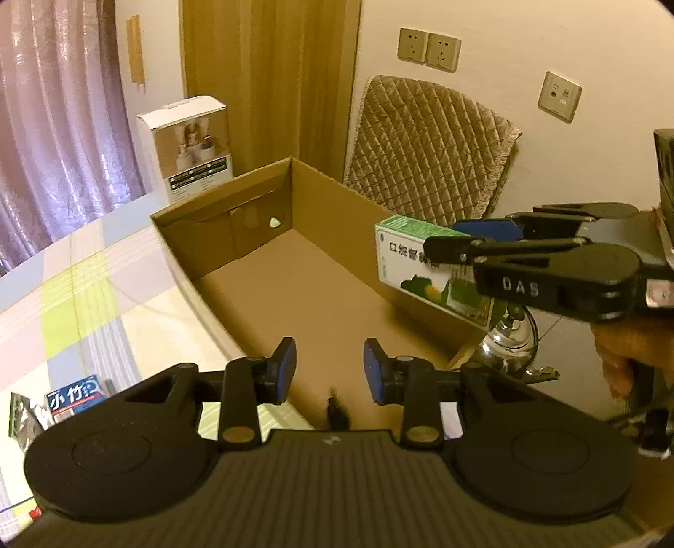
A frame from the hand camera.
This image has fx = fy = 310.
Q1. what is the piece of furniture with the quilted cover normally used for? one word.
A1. sitting

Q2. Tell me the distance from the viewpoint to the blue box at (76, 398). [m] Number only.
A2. 0.232

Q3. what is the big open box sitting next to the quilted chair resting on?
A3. it's resting on the table with the checked tablecloth.

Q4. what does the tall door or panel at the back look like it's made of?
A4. it looks like it's made of wood.

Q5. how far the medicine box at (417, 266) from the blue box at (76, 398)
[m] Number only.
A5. 0.360

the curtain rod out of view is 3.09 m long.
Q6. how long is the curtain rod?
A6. the curtain rod is 3.09 m long.

